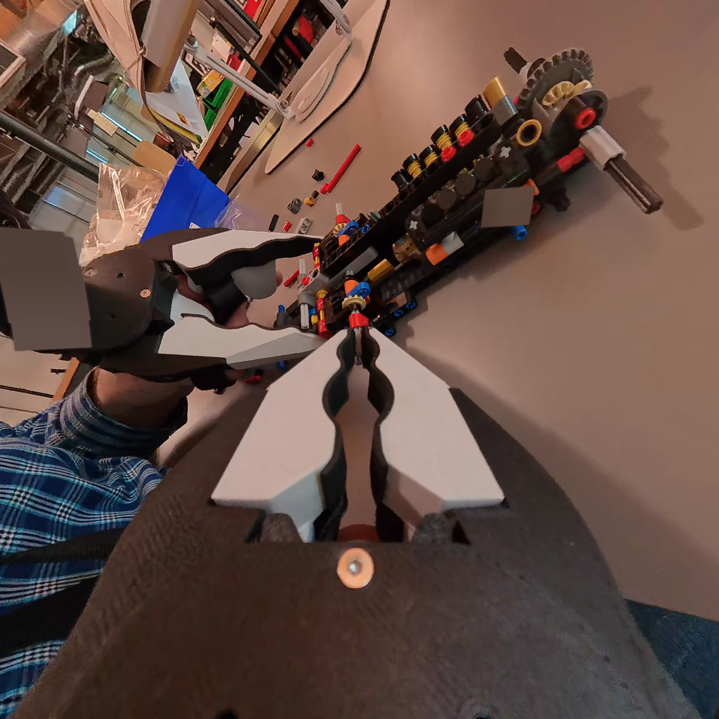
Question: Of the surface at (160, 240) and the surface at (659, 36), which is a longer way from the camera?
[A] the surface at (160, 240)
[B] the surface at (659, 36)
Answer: A

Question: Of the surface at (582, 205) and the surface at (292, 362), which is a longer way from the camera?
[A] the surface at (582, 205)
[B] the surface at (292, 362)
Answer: B

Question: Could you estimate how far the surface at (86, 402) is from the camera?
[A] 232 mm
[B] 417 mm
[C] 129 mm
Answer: A

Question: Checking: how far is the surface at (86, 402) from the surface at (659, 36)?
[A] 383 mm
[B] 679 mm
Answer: A

